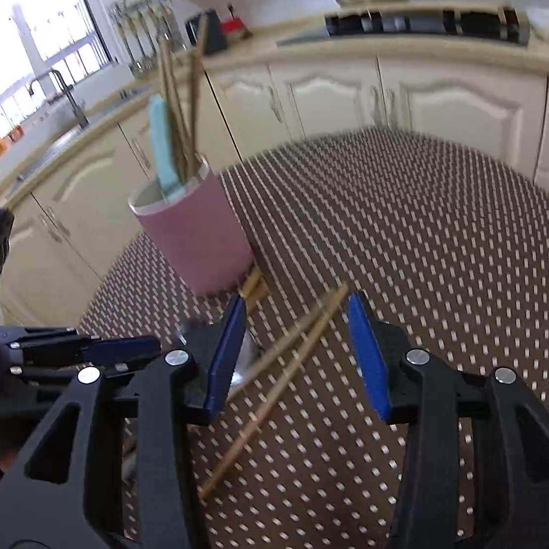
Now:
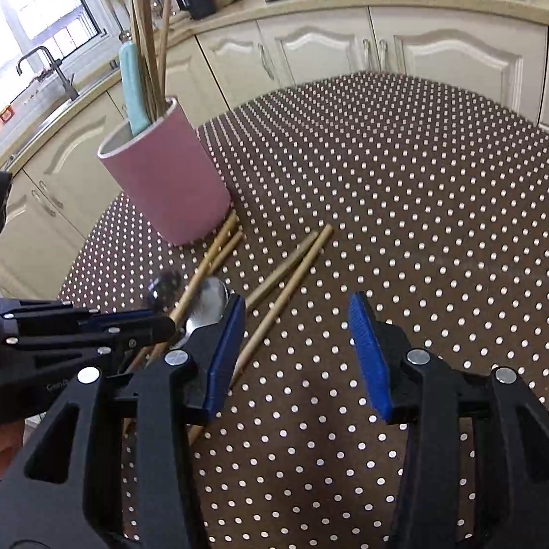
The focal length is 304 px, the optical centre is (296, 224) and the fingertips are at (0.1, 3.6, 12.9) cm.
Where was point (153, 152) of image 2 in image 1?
[185, 213]
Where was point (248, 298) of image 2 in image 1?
[273, 346]
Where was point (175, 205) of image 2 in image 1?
[200, 256]
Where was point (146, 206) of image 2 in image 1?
[173, 257]
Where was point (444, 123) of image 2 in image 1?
[448, 183]
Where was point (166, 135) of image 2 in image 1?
[198, 196]
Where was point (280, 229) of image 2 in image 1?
[301, 285]
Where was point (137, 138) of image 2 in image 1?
[171, 199]
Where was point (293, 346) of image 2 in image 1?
[315, 388]
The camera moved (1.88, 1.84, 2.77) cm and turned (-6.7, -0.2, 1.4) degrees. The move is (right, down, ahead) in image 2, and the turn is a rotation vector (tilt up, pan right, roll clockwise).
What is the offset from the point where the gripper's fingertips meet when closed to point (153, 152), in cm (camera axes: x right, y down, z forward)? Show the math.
In image 1: (185, 213)
Lens distortion: too large to triangulate
Depth by eye ~ 20.1 cm
Right of the camera ~ -10.5 cm
Down from the camera ~ -5.3 cm
Offset = (right, down, depth) - fingertips = (-10.5, -5.3, 20.1) - (0.1, 3.6, 12.9) = (-10.6, -8.9, 7.2) cm
Between the fingers? no
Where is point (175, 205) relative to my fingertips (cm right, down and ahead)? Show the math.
In image 1: (200, 256)
Lens distortion: too large to triangulate
Depth by eye ~ 23.6 cm
Right of the camera ~ -10.0 cm
Down from the camera ~ -1.6 cm
Offset = (right, down, depth) - fingertips = (-10.0, -1.6, 23.6) - (0.1, 3.6, 12.9) = (-10.1, -5.2, 10.7) cm
Between the fingers? no
